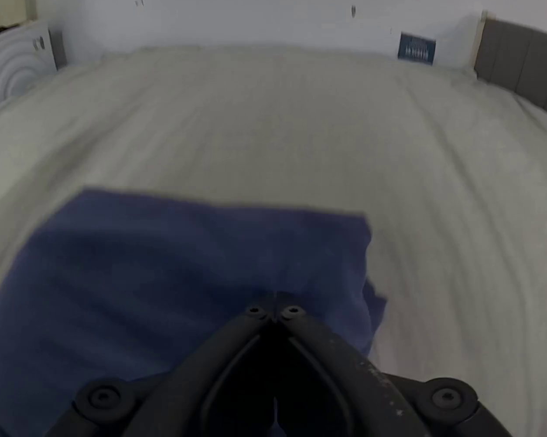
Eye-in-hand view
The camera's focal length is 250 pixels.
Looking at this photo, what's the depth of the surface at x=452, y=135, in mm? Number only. 286
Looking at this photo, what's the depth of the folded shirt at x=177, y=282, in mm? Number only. 137
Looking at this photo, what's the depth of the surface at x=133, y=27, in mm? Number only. 832
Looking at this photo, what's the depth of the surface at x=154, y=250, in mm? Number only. 143
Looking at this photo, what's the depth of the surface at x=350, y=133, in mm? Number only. 276
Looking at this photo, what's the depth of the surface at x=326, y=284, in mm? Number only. 131
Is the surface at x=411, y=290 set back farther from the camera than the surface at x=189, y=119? no
